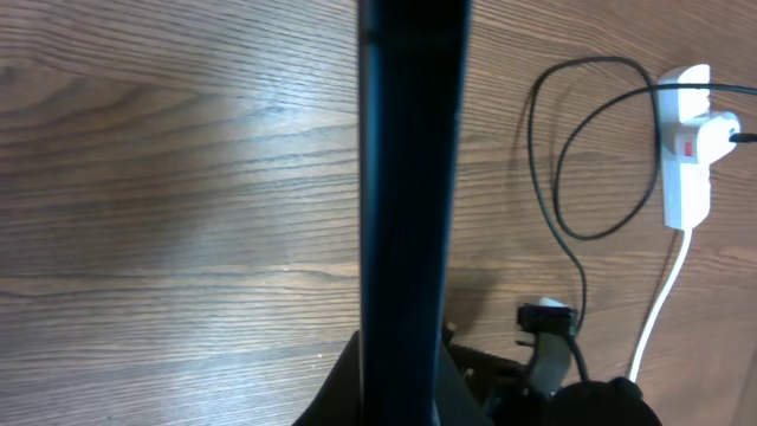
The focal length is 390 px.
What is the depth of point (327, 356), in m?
0.337
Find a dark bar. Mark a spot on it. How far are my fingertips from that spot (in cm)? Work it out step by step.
Where the fingertips would meet: pixel (375, 349), depth ≈ 9.5 cm
Dark bar: pixel (411, 31), depth ≈ 4.0 cm
Forward = object depth - fingertip depth = 4.0 - 9.5 = -5.5 cm
Right of the fingertips ≈ 0.4 cm
Down from the fingertips ≈ -5.3 cm
Distance = √(forward² + right² + down²) = √((-5.5)² + 0.4² + (-5.3)²) = 7.6 cm
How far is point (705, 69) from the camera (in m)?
0.444
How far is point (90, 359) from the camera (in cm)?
25.7
